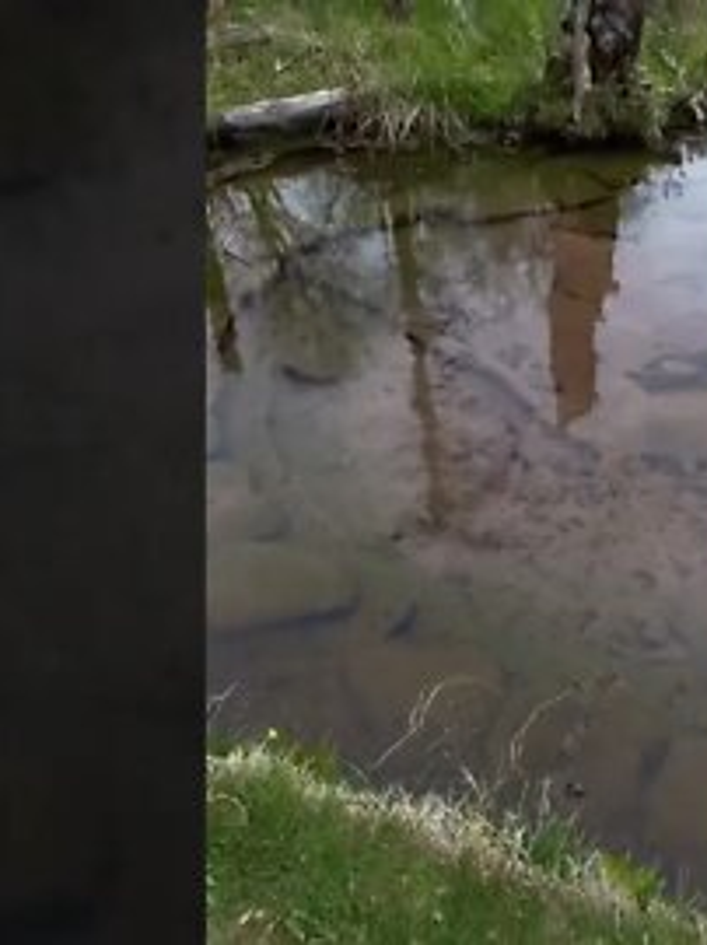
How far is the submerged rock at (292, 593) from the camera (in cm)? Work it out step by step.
Endpoints: (207, 597), (357, 581)
Real size ≈ 26.7 cm
Size in the image = sqrt((357 - 207)^2 + (597 - 581)^2) = 151 px
Focal length ≈ 2410 px
Depth = focal length * real size / size in the image = 2410 * 26.7 / 151 = 426.1 cm
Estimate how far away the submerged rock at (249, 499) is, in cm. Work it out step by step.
Endpoints: (206, 514), (290, 514)
Real size ≈ 15.8 cm
Size in the image = 290 - 206 = 84 px
Depth = focal length * real size / size in the image = 2410 * 15.8 / 84 = 453.3 cm
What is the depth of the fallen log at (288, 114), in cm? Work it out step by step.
Endpoints: (208, 129), (348, 103)
Real size ≈ 39.4 cm
Size in the image = sqrt((348 - 208)^2 + (129 - 103)^2) = 142 px
Depth = focal length * real size / size in the image = 2410 * 39.4 / 142 = 668.7 cm
